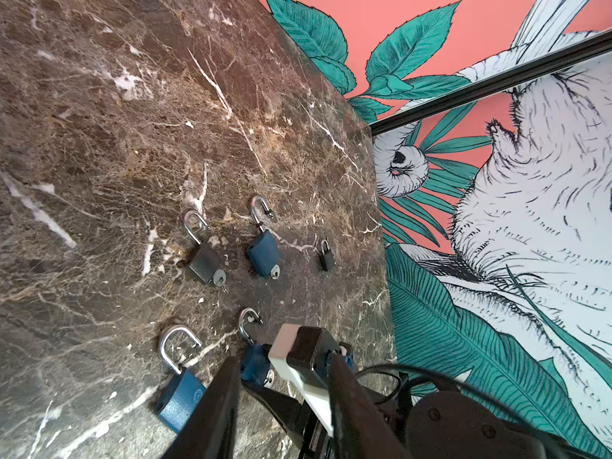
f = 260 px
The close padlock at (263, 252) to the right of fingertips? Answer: no
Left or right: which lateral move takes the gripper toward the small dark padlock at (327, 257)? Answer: right
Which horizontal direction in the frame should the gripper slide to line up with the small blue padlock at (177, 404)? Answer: left
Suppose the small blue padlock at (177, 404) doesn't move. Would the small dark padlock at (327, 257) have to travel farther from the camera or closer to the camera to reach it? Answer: closer
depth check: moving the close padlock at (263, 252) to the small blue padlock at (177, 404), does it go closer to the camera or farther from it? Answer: closer
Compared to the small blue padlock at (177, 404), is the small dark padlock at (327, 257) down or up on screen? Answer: up
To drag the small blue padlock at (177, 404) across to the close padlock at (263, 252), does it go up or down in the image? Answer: up
